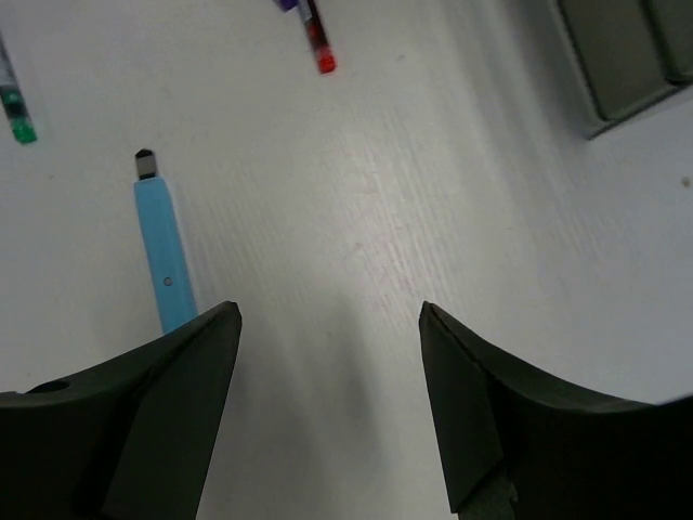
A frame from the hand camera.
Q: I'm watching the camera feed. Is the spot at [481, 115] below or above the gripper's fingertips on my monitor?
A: Above
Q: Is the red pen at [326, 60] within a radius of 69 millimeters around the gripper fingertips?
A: No
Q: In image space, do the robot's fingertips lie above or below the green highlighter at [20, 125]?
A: Below
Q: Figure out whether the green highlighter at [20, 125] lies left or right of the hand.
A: left
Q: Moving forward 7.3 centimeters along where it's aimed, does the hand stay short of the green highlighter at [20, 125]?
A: Yes
